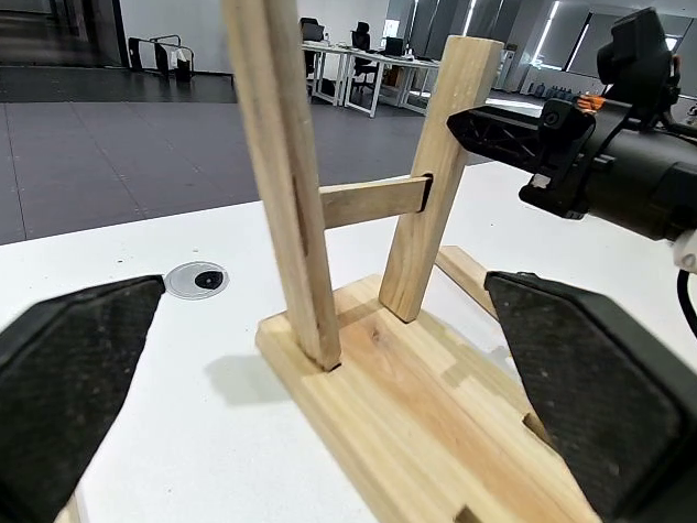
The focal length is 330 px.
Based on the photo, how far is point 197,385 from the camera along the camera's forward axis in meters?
0.233

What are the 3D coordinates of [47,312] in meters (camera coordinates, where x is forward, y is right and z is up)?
(0.060, -0.055, -0.009)

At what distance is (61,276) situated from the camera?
0.994 ft

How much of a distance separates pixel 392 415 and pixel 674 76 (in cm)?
24.7

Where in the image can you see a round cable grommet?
(196, 280)

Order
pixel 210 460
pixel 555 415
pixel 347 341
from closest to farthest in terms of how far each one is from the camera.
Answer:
pixel 555 415
pixel 210 460
pixel 347 341

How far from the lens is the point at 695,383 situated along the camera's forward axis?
4.9 centimetres

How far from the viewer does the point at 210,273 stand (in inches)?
13.47

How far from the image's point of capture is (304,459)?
0.659ft

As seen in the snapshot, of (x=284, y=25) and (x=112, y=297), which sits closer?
(x=112, y=297)

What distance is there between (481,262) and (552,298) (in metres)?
0.408

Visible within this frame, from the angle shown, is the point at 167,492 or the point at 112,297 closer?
the point at 112,297

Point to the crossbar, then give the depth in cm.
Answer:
(372, 200), 22.8 cm

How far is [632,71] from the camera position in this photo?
176 millimetres

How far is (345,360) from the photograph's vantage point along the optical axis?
25.1 cm

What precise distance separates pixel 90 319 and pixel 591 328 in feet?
0.322

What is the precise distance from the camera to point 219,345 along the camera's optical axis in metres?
0.267

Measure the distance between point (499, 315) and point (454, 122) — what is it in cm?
17.8

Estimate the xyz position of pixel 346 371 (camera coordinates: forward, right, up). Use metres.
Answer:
(0.243, -0.002, -0.081)
